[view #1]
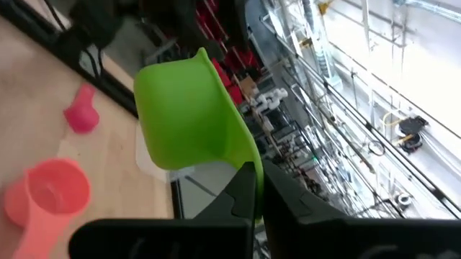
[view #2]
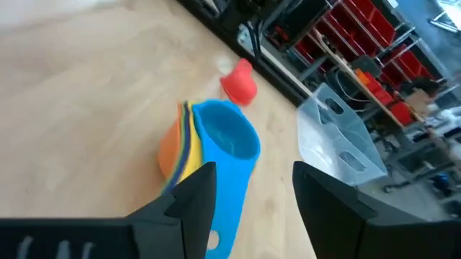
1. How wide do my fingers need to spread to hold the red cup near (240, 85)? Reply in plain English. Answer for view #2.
Best guess: 56 mm.
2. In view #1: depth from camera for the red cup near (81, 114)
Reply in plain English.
Somewhere near 438 mm.
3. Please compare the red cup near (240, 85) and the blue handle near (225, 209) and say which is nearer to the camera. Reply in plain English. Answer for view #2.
The closer one is the blue handle.
